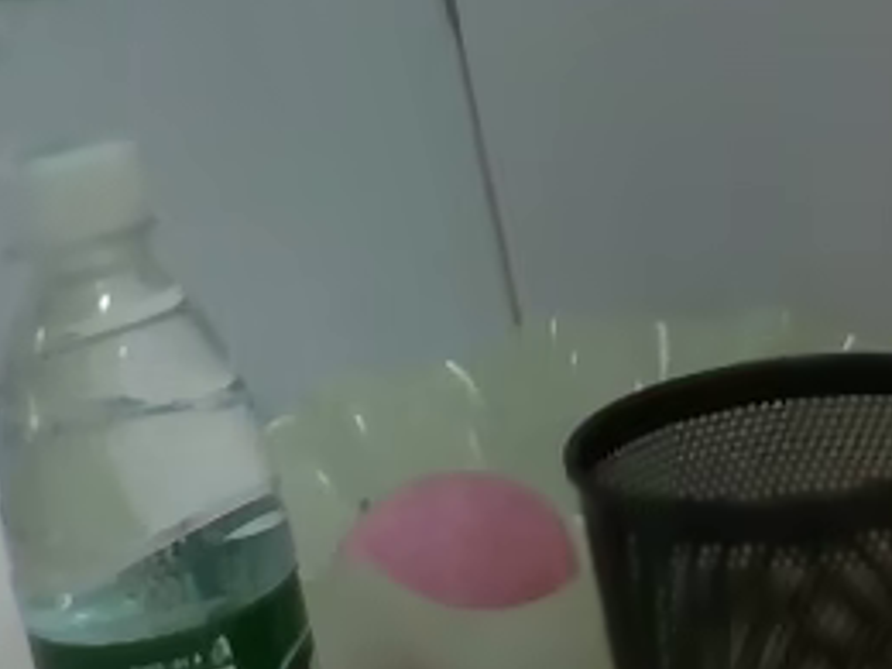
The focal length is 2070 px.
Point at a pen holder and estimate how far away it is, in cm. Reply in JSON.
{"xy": [814, 626], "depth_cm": 35.8}
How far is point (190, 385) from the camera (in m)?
0.425
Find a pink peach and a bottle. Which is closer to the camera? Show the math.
Pink peach: at (464, 540), depth ≈ 51.4 cm
Bottle: at (145, 574), depth ≈ 41.5 cm
Comparison: 41.5 < 51.4
Answer: bottle
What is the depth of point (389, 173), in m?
0.740
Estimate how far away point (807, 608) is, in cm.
35.7
